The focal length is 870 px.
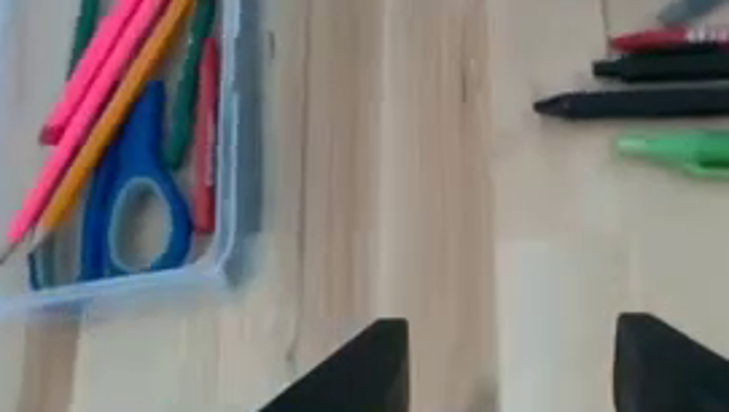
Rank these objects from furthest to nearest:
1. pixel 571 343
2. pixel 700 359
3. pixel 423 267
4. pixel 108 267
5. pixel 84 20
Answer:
pixel 84 20 → pixel 108 267 → pixel 423 267 → pixel 571 343 → pixel 700 359

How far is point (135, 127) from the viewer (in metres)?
0.37

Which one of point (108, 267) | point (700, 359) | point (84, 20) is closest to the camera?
point (700, 359)

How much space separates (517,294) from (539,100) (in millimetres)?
73

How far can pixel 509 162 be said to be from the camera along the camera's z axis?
31.3 cm

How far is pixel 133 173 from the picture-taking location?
362 mm

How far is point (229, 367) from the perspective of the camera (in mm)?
331

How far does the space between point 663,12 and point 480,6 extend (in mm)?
71

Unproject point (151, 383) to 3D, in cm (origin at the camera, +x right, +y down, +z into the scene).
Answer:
(-8.1, 6.8, 34.2)

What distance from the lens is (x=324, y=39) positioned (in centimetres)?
36.3

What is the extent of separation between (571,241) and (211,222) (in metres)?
0.14

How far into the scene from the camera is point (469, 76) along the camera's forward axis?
331mm

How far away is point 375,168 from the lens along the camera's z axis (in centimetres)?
33.4

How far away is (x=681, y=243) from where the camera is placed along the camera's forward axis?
280 millimetres

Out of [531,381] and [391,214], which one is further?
[391,214]

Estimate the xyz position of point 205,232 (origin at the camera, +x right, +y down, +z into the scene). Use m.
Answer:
(-0.061, 0.011, 0.347)

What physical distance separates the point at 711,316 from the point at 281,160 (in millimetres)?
174

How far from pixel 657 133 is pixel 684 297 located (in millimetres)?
58

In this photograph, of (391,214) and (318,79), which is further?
(318,79)

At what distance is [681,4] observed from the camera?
0.31 m

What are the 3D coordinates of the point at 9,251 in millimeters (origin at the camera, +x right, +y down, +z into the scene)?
(-142, 18, 363)

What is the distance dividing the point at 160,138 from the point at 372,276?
0.11m

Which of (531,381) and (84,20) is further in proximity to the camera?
(84,20)
